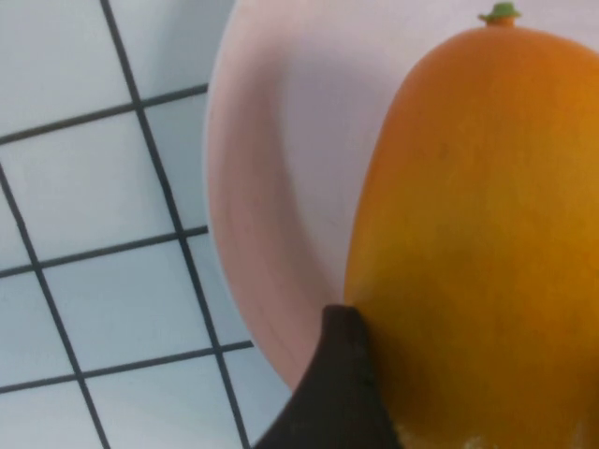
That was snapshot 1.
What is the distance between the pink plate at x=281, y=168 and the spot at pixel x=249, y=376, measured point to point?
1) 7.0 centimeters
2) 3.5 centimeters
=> 1
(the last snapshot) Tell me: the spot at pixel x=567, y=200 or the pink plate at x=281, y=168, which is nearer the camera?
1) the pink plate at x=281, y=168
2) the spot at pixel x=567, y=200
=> 2
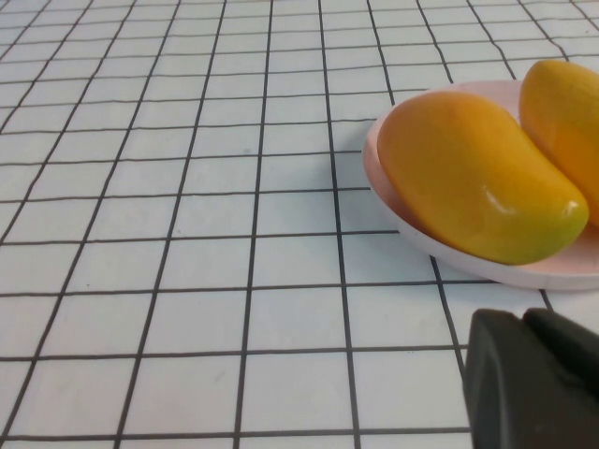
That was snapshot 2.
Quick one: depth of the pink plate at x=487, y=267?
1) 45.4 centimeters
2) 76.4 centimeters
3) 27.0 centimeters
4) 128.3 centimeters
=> 3
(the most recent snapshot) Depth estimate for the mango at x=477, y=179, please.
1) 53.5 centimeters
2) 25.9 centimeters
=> 2
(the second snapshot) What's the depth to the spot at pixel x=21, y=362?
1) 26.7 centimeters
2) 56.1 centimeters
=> 1
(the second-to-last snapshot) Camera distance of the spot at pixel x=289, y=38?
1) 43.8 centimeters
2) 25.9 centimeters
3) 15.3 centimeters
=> 3
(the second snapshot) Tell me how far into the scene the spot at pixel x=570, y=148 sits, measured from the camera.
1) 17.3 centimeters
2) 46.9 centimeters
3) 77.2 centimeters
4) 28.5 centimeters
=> 4
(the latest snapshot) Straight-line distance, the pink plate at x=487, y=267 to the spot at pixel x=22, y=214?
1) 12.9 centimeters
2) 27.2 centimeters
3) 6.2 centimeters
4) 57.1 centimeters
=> 2
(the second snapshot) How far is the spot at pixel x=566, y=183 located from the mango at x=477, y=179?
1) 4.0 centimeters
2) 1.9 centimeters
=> 1
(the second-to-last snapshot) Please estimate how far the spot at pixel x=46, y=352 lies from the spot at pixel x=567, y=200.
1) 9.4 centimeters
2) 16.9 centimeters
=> 2
